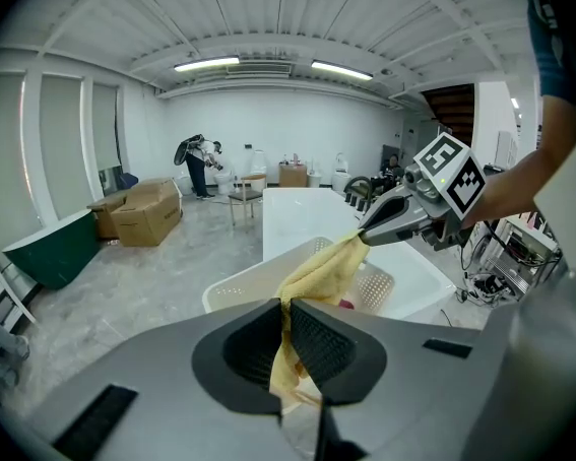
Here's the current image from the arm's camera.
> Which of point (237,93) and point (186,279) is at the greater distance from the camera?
point (237,93)
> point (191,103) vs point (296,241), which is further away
point (191,103)
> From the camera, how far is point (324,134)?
approximately 3.67 meters
